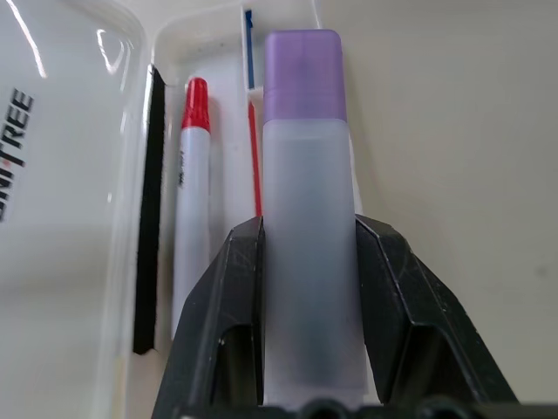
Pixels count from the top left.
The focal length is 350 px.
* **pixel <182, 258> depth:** 13.2 cm
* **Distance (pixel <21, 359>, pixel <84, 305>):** 2.3 cm
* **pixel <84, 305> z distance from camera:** 11.9 cm
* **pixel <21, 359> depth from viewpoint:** 10.2 cm
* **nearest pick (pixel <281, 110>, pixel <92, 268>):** pixel <281, 110>
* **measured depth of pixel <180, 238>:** 13.5 cm
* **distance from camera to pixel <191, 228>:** 13.6 cm
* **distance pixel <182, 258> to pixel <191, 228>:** 1.2 cm
